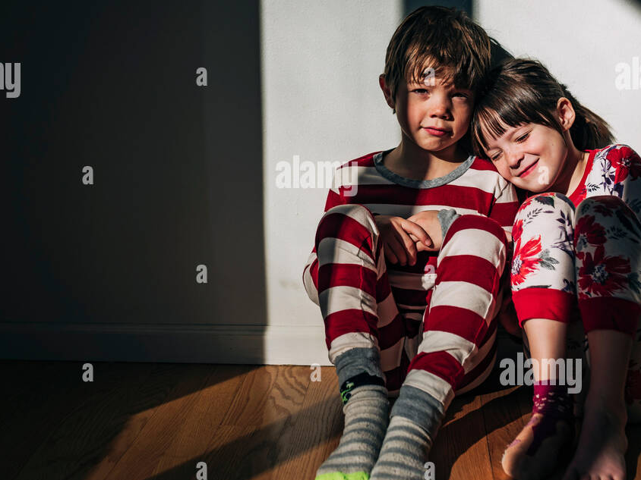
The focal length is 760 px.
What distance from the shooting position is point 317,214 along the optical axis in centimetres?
174

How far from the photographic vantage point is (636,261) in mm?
1268

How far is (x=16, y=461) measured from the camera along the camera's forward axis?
1.33 meters

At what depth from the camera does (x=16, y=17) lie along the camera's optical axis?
1718mm

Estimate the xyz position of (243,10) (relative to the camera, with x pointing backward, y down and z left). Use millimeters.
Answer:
(-1675, -512, 172)

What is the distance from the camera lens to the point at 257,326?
1.79 metres

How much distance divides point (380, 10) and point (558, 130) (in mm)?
468

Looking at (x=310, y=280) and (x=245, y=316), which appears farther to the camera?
(x=245, y=316)

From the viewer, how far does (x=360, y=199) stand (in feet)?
5.20

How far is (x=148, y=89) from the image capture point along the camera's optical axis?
1721 mm

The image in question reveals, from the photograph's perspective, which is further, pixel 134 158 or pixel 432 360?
pixel 134 158

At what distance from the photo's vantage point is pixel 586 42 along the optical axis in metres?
1.63

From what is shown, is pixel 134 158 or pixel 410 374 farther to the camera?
pixel 134 158

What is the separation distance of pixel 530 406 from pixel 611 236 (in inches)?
17.7

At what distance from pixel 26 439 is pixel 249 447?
0.42 metres

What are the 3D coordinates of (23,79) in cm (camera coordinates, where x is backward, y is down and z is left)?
(-174, -37, 69)

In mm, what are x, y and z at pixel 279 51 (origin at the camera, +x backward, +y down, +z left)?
(-1681, -423, 93)

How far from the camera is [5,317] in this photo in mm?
1829

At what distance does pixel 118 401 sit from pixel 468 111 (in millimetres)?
937

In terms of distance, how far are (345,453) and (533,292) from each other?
422 millimetres

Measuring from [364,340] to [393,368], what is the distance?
168 millimetres
